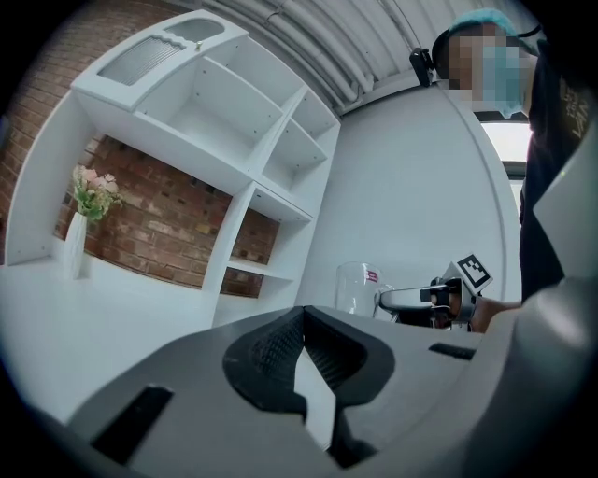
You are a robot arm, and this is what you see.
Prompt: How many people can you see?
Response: I can see one person.

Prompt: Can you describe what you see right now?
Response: A white shelving unit stands against a brick wall with a vase of flowers on its surface, while a person in a face mask at the right holds a gripper device near a clear cup.

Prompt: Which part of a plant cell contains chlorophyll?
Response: The chloroplasts

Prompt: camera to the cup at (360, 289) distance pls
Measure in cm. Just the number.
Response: 18.8

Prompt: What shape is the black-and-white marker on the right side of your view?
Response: The marker is square.

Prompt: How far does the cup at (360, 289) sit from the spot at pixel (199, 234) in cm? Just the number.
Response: 65.6

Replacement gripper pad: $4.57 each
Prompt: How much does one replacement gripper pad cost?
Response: $4.57

